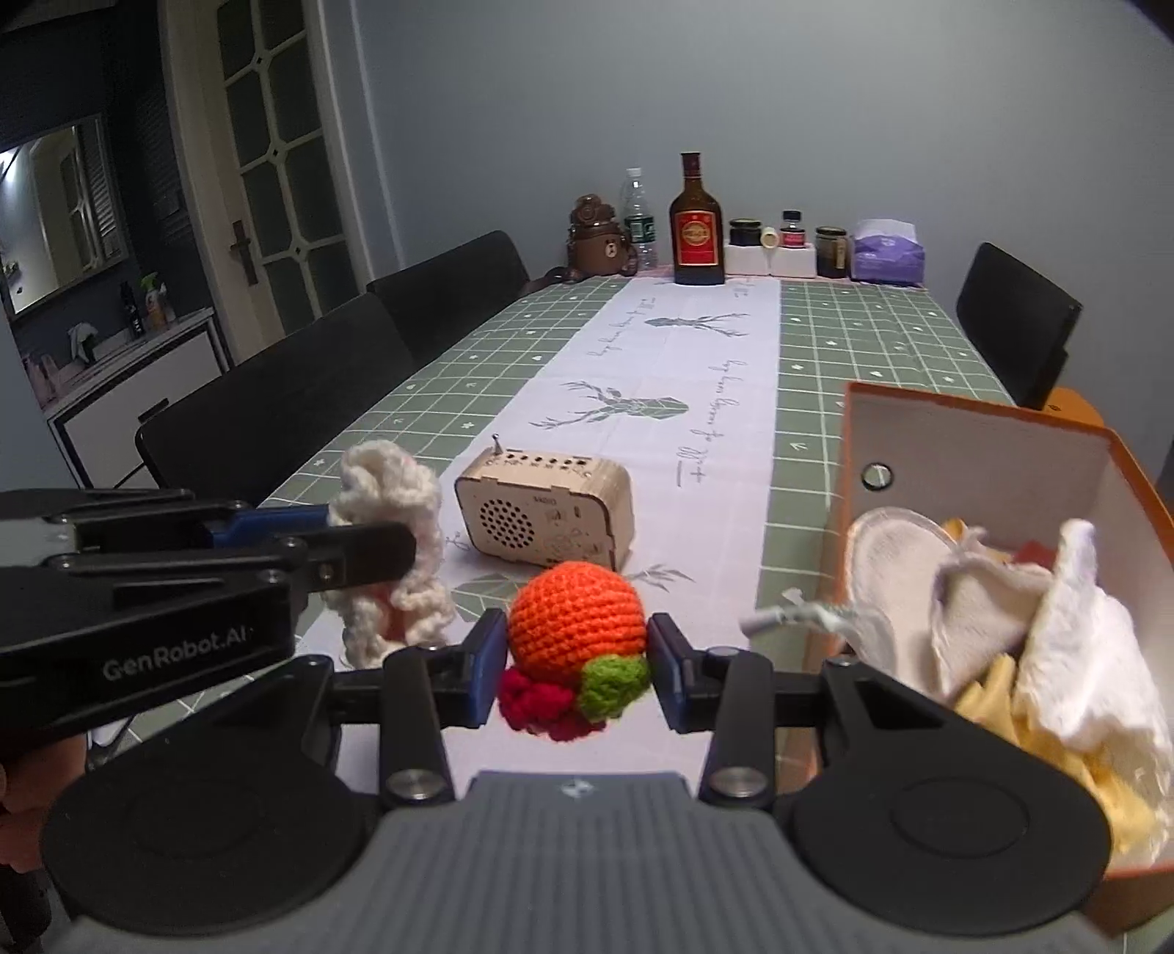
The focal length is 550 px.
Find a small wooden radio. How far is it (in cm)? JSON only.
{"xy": [547, 514], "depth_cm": 35.3}
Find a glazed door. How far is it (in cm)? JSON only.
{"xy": [272, 140], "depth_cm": 129.0}
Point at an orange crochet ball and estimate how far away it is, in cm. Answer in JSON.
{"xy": [577, 613], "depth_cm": 13.4}
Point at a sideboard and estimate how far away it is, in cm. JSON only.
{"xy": [140, 382], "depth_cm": 139.5}
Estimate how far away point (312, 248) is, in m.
1.497
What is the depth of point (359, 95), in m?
1.045
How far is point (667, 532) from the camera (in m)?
0.405
